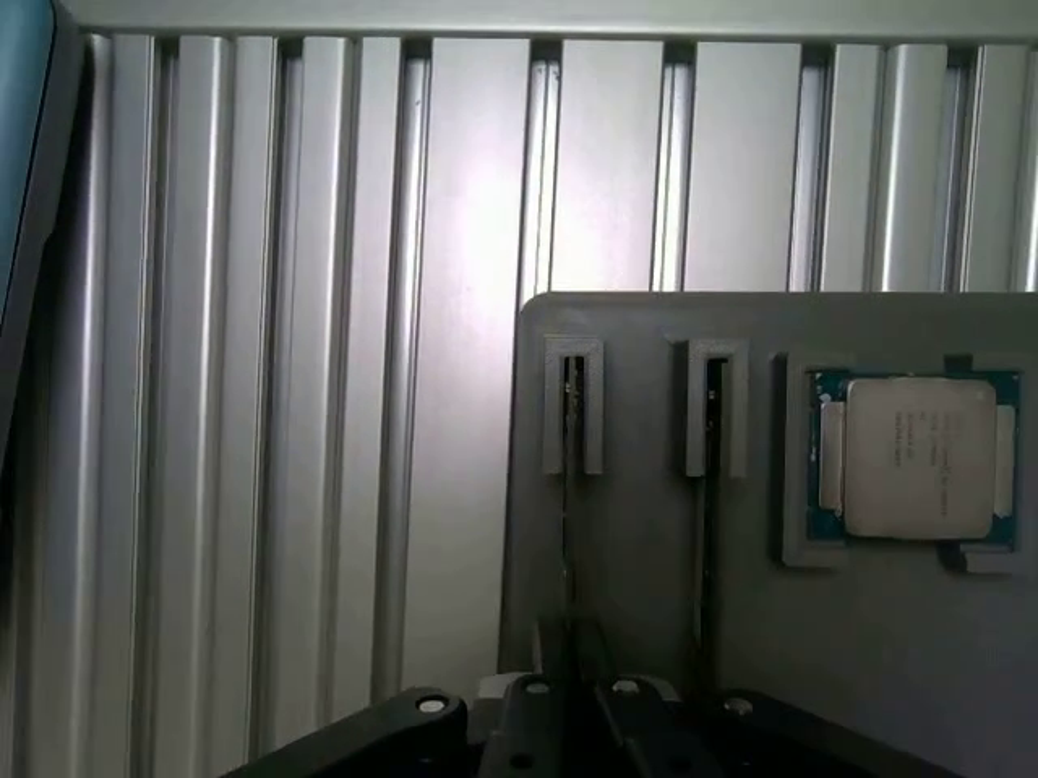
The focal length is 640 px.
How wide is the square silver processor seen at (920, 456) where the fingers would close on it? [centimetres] ~4.1 centimetres
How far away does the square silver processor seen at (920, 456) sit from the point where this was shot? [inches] ~6.6 inches
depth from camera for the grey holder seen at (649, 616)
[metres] ~0.187 metres
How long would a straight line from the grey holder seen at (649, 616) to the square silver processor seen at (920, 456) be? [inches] ~3.4 inches
